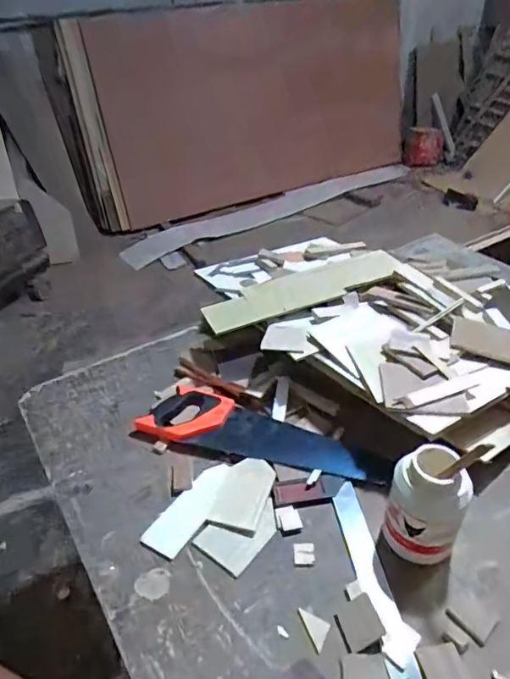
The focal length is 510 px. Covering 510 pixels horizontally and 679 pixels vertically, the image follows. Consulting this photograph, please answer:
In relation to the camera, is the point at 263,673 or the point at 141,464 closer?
the point at 263,673

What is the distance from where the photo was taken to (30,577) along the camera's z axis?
4.924 ft

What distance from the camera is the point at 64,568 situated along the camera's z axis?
150.5 cm

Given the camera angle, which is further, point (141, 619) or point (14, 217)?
point (14, 217)

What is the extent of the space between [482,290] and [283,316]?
39.7 centimetres

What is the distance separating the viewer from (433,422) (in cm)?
75.6

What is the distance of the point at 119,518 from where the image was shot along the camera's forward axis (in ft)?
2.501

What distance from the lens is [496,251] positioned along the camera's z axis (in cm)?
168.2

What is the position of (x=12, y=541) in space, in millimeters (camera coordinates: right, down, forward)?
(-752, 626, 1570)

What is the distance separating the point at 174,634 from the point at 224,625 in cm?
6.3

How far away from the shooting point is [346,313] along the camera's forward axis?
97.1 cm

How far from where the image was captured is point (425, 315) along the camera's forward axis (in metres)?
0.967

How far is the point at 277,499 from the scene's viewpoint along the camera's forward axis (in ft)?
2.520

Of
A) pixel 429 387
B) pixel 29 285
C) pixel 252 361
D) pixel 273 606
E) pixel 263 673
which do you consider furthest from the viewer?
pixel 29 285

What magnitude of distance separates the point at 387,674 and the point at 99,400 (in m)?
0.641

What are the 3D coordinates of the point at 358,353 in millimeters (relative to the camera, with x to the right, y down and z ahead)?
(178, 24, 871)

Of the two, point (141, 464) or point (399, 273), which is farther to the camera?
point (399, 273)

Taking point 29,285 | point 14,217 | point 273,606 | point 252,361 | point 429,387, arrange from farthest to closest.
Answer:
point 29,285, point 14,217, point 252,361, point 429,387, point 273,606

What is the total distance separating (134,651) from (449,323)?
723mm

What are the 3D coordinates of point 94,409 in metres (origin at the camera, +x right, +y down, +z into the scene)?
(-0.298, 0.130, 0.939)

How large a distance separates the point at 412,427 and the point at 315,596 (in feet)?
0.901

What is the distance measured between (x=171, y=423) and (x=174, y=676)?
1.296ft

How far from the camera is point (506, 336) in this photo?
88.0 centimetres
